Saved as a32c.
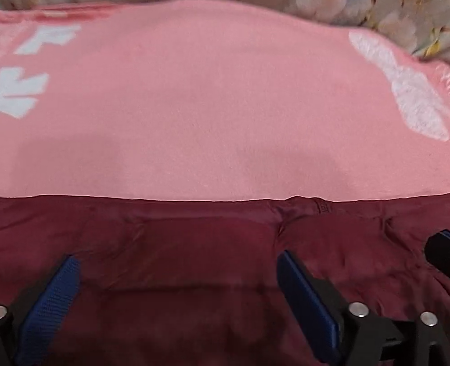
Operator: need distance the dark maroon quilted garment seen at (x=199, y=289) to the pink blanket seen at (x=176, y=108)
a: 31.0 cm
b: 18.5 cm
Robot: b: 18.5 cm
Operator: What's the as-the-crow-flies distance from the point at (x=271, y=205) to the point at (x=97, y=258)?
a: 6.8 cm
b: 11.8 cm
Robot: b: 11.8 cm
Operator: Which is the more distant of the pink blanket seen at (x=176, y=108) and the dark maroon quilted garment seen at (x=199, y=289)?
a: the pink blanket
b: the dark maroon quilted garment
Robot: a: the pink blanket
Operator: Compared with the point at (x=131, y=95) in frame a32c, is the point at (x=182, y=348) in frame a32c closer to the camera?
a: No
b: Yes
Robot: b: Yes
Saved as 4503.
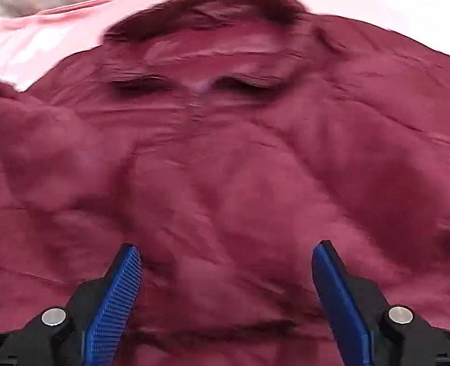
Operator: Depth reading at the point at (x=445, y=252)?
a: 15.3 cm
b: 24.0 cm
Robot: a: 15.3 cm
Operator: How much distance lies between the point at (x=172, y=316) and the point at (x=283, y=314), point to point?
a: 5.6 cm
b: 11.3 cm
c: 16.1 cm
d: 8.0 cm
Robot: a: 5.6 cm
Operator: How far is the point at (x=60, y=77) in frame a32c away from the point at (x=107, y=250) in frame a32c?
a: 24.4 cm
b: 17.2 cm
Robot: a: 24.4 cm
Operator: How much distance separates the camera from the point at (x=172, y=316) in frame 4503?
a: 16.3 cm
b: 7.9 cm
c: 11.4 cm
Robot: a: 16.3 cm
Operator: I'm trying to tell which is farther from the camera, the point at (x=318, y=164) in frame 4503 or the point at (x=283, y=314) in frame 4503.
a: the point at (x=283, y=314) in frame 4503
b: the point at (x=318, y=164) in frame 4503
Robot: b: the point at (x=318, y=164) in frame 4503
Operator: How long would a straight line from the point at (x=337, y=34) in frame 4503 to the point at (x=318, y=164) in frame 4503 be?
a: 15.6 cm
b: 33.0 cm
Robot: a: 15.6 cm
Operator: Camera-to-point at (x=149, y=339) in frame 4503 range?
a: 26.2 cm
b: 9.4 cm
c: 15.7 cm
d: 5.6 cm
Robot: c: 15.7 cm
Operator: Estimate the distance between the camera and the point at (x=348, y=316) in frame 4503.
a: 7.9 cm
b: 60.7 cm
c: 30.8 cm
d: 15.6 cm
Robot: a: 7.9 cm
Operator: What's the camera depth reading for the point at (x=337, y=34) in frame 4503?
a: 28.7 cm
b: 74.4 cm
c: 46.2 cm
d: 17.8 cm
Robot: a: 28.7 cm
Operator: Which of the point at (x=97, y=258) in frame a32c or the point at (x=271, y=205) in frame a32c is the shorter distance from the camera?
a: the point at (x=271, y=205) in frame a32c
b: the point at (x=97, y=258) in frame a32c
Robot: b: the point at (x=97, y=258) in frame a32c
